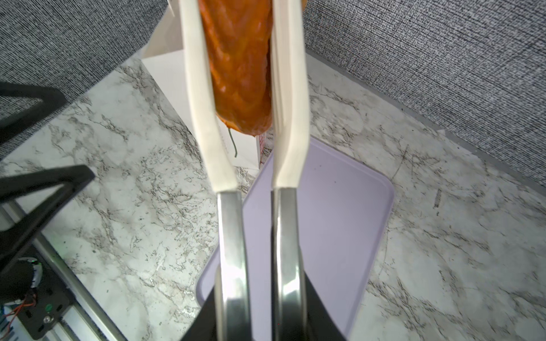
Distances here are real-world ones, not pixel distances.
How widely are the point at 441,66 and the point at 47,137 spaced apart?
0.902 m

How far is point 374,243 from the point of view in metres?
0.372

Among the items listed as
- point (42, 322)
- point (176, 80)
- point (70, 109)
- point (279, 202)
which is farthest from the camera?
point (70, 109)

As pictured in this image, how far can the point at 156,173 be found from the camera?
423mm

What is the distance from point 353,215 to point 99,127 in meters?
0.610

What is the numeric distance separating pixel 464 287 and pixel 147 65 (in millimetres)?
597

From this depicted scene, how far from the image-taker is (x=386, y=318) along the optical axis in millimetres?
338

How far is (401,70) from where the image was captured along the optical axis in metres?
0.457

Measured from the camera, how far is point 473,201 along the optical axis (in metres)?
0.406

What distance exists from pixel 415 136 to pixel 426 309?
334 mm

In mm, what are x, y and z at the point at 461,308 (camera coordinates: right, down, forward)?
(354, 243, 344)

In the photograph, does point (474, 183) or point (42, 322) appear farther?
point (474, 183)

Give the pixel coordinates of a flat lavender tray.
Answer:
(340, 221)

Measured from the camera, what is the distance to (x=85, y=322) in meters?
0.337

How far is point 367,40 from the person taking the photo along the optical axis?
1.505 feet

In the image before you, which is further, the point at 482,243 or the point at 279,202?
the point at 482,243

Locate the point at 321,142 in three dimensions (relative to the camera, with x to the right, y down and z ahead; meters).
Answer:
(0.128, -0.045, 0.434)

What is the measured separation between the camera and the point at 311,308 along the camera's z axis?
64mm
